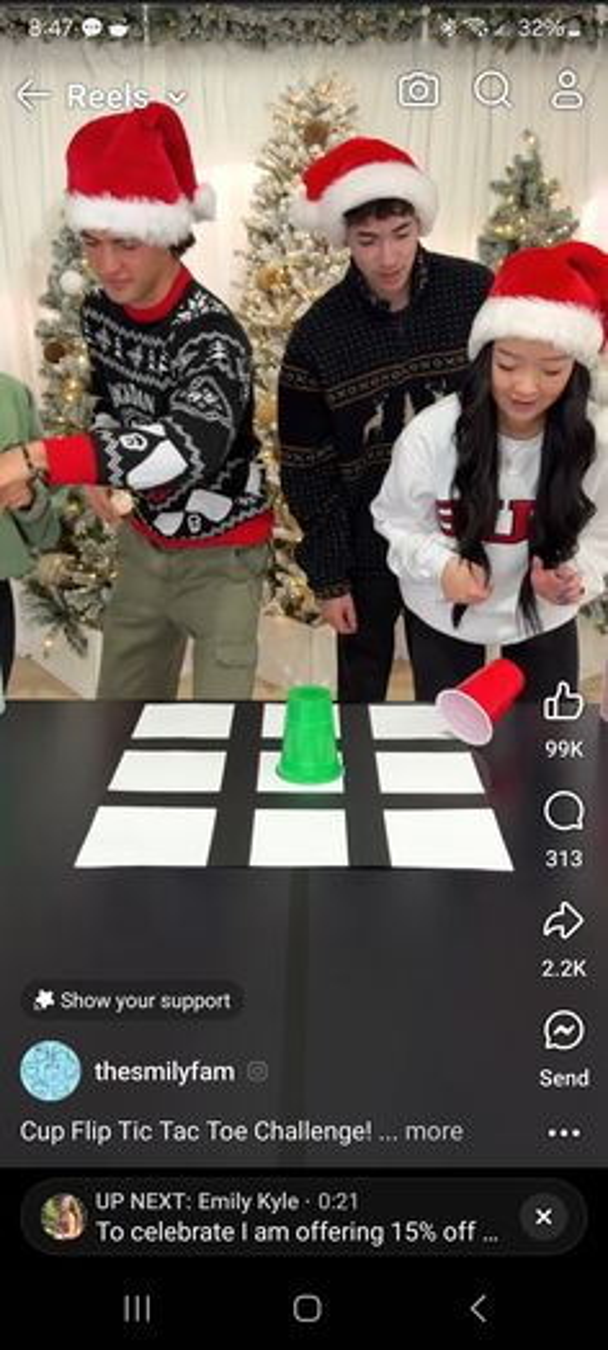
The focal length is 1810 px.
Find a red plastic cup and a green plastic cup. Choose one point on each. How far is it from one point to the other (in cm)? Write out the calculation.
Red plastic cup: at (480, 702), depth ≈ 244.2 cm
Green plastic cup: at (310, 738), depth ≈ 235.4 cm
Offset in the image plane ≈ 23.4 cm
Depth offset = 244.2 − 235.4 = 8.8 cm
Straight-line distance = √(offset in the image plane² + depth offset²) = √(23.4² + 8.8²) = 25.0 cm
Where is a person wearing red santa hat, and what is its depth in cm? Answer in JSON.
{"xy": [367, 385], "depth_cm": 315.7}
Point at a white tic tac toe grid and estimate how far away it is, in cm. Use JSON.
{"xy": [292, 823], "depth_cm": 224.0}
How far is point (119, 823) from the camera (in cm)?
223.1
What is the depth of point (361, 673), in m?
3.134
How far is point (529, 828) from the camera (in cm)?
220.0
